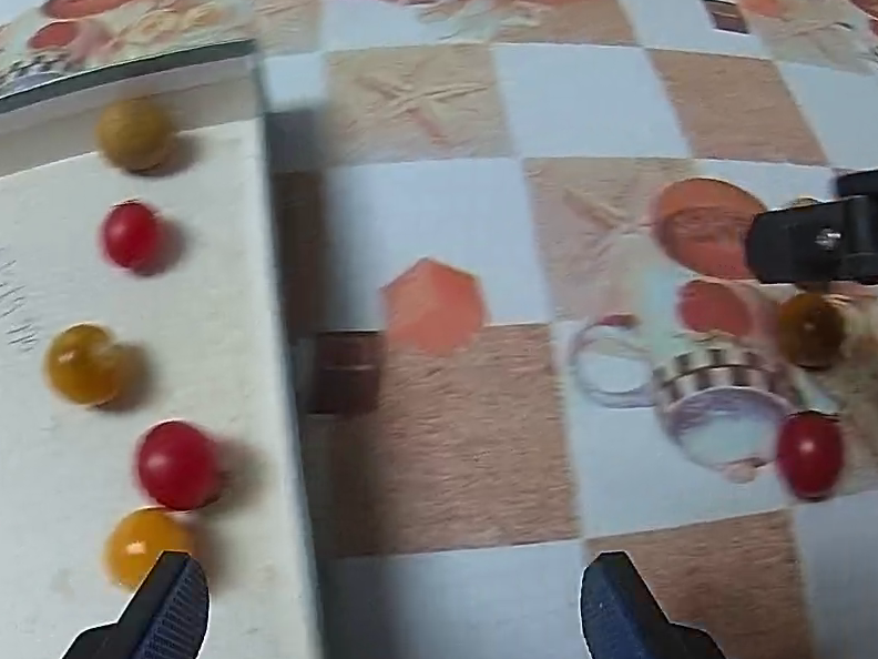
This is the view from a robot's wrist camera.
In this image, is the red cherry tomato near (174, 459) narrower than 4cm? Yes or no?
yes
From the camera, how far is the red cherry tomato near (174, 459), in cm? Leave out the unit.
15.9
